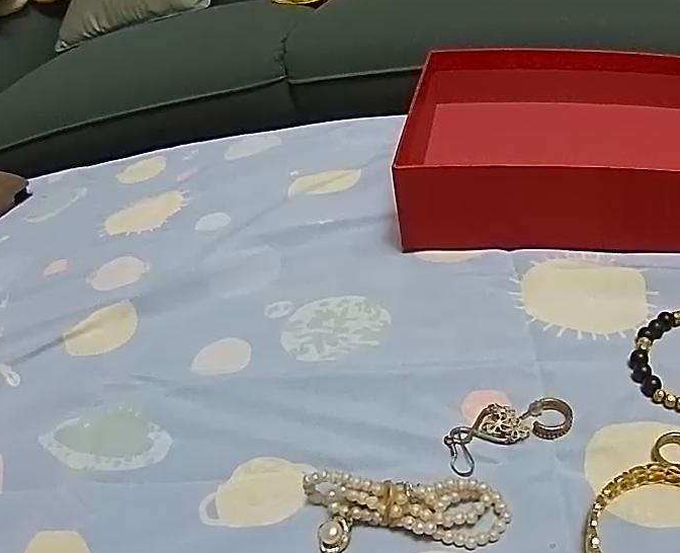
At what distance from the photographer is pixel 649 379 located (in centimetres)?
22.6

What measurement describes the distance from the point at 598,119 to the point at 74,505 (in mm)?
445

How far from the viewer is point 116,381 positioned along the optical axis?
293mm

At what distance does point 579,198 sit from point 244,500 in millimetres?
211

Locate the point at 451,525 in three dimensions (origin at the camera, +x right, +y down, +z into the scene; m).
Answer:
(0.036, 0.081, 0.191)

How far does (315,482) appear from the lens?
205mm

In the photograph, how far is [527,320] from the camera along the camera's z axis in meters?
0.273

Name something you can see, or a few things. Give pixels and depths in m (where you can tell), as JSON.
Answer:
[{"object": "pearl bracelet", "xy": [411, 508]}, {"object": "empty red box", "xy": [611, 167]}, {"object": "thin cloth", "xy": [206, 349], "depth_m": 0.299}, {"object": "gold bangle", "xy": [652, 522]}]

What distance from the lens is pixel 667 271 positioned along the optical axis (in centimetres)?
28.2

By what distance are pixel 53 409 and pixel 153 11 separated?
49.65 inches

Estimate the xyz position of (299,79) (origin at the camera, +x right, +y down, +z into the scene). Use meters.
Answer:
(-0.072, -0.329, 1.010)

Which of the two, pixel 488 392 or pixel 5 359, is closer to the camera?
pixel 488 392

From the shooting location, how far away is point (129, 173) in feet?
1.731

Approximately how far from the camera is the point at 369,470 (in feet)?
0.722

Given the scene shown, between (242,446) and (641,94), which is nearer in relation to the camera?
(242,446)

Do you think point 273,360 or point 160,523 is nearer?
point 160,523

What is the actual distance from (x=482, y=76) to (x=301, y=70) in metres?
0.564

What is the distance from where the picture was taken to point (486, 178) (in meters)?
0.301
